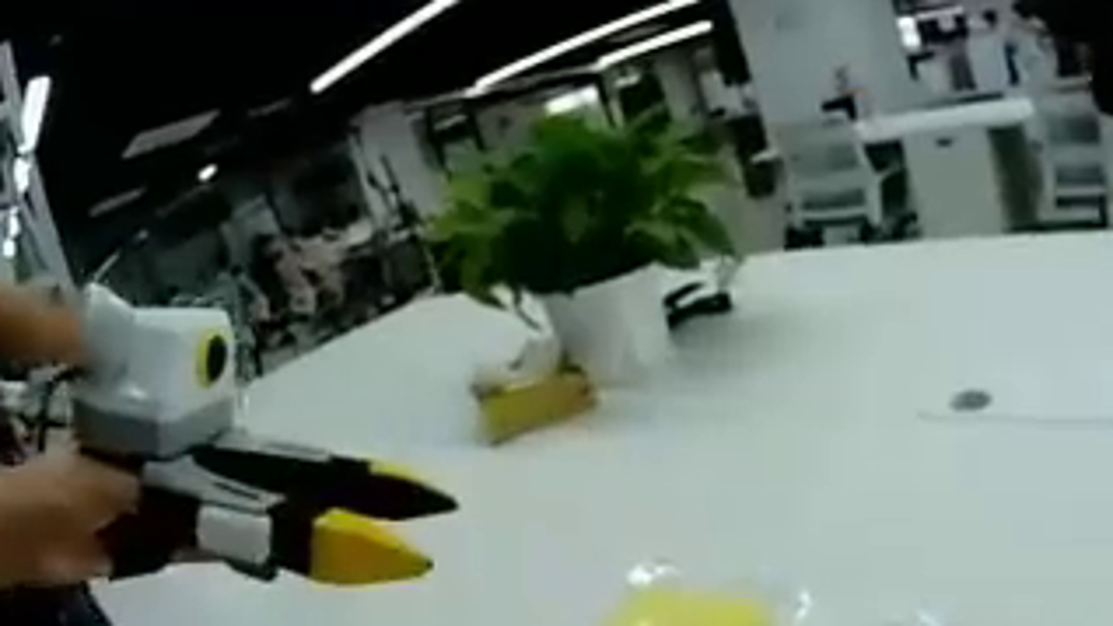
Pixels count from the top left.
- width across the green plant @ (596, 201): 7.8 inches
